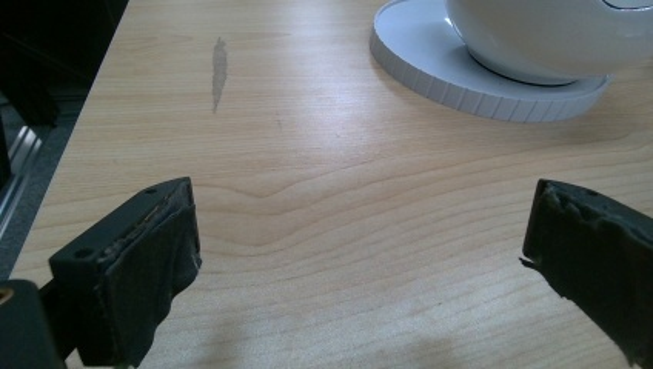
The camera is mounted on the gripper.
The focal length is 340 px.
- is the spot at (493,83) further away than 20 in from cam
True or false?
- False.
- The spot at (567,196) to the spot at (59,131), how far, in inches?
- 65.7 in.
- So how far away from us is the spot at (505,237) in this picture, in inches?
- 5.6 in.
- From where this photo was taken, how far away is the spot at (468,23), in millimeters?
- 193 mm.
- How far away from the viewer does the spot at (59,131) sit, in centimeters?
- 130.4 cm.
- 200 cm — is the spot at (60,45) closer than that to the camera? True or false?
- True.
